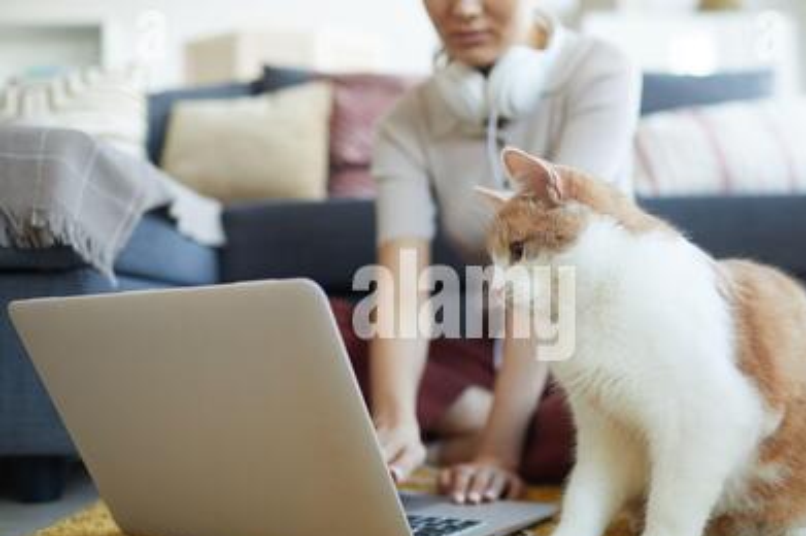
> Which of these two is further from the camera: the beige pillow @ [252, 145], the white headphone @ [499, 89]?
beige pillow
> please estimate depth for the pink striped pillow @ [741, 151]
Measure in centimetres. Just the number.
289
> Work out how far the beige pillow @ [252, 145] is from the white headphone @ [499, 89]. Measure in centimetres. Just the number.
118
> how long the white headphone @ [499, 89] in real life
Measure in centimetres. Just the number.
20
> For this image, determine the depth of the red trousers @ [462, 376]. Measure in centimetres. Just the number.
225
